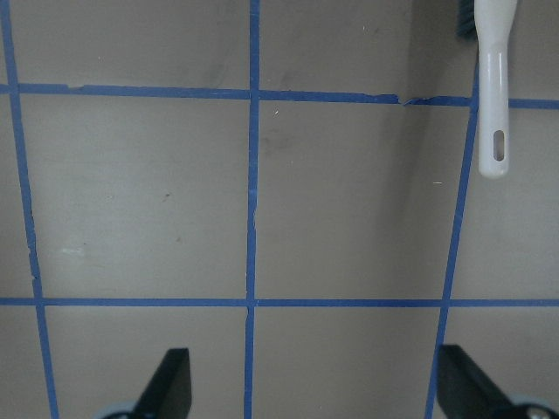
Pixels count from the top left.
Looking down the gripper's axis, the fingertips are behind the white brush handle at x=493, y=13 by 0.221 m.
Pointing the fingers straight at the white brush handle at x=493, y=13 calls for a shift of 0.178 m to the right and 0.215 m up.
